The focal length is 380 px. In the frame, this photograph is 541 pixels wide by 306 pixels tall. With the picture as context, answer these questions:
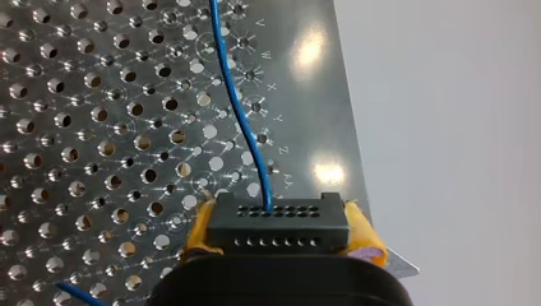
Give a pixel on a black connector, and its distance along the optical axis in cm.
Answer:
(278,223), 10.9 cm

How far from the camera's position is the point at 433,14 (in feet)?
0.900

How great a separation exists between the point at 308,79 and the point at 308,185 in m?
0.067

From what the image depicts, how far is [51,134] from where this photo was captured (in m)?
0.219

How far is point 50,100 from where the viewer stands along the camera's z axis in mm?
219

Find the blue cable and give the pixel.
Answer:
[239, 115]

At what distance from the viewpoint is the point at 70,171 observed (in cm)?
22.1

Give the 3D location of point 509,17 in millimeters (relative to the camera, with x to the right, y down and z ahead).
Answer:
(176, -109, 285)

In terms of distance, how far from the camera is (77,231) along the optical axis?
22.1 centimetres

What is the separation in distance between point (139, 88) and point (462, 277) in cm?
25.6

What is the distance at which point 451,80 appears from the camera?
0.908 ft

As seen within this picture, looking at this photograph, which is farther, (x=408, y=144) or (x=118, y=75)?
(x=408, y=144)

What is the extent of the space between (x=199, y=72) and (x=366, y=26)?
12.1cm

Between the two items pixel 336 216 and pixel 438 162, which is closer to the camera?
pixel 336 216

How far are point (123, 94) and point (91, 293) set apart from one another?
11.6 cm

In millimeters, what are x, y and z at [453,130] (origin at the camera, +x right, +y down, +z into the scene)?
(130, -24, 277)

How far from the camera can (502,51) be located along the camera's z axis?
284 mm

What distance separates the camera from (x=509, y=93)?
285 mm
